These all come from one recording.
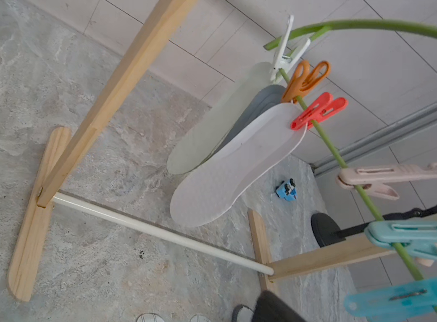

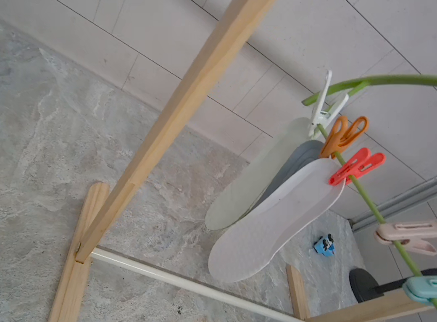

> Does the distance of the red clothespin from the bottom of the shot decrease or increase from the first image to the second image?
Decrease
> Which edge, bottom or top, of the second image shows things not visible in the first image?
Top
